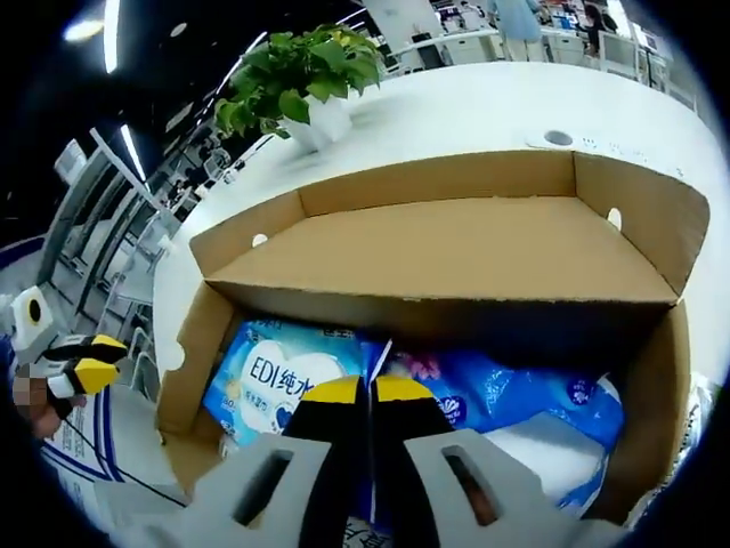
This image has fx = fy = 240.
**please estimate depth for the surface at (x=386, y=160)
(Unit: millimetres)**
323

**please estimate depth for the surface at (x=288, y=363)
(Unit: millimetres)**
149

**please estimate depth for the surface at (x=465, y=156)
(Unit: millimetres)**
170

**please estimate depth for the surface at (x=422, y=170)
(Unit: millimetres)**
195

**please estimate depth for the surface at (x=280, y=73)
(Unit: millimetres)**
300

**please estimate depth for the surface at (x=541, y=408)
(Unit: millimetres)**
69

